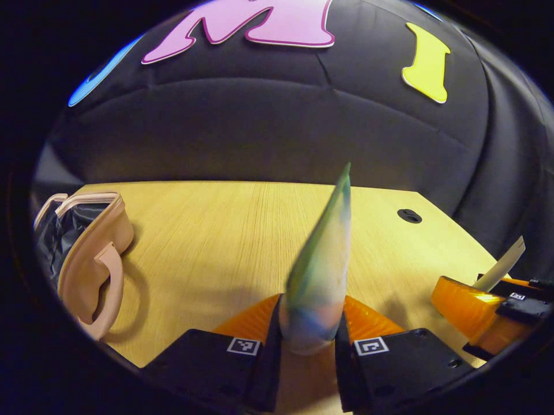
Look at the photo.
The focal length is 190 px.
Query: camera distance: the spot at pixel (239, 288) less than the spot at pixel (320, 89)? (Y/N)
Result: Y
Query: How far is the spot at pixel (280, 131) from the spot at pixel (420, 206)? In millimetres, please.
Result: 354 mm
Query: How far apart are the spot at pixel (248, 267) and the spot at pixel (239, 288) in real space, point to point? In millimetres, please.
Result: 32 mm
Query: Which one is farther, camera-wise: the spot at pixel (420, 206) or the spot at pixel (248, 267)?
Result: the spot at pixel (420, 206)
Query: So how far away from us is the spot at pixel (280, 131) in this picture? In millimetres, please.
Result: 300 mm
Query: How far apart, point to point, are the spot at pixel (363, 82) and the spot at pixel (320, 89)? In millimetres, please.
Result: 83 mm
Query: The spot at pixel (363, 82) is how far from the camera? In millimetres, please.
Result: 229 mm
